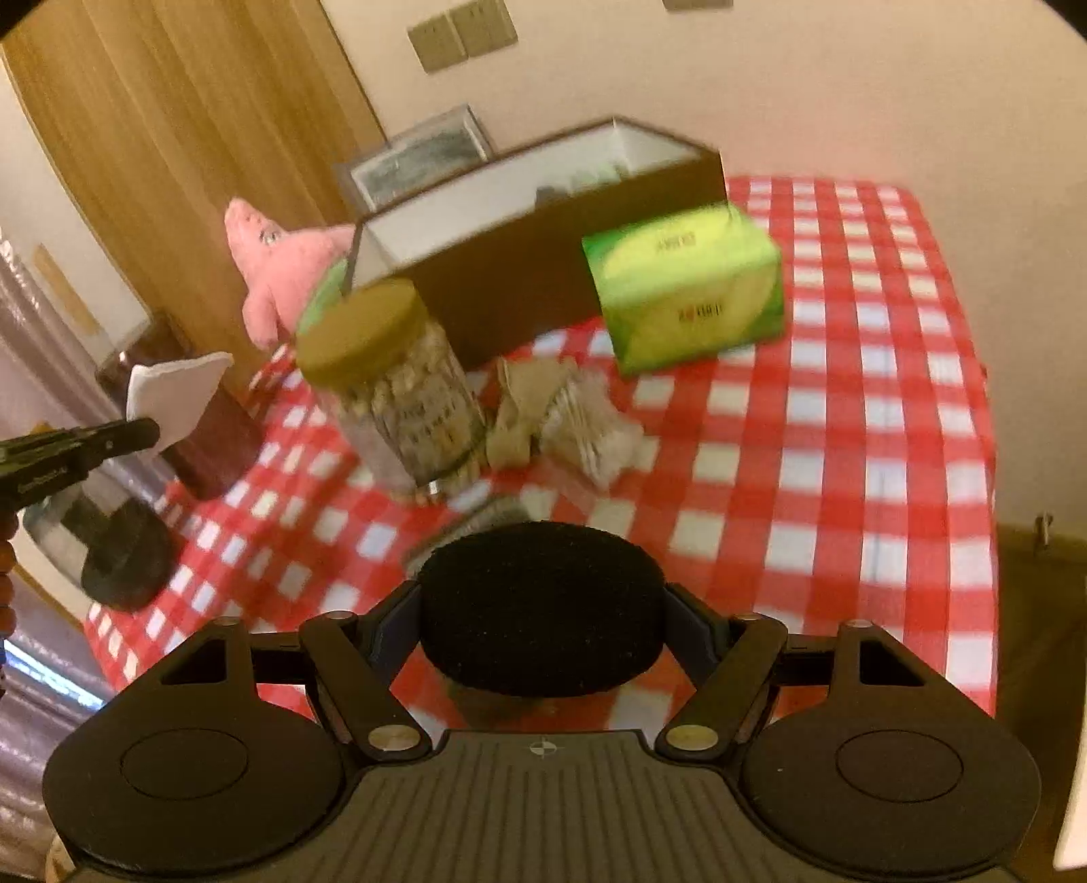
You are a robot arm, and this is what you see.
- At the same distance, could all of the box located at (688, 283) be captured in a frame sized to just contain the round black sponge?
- No
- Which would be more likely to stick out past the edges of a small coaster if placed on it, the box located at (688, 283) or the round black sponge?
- The box
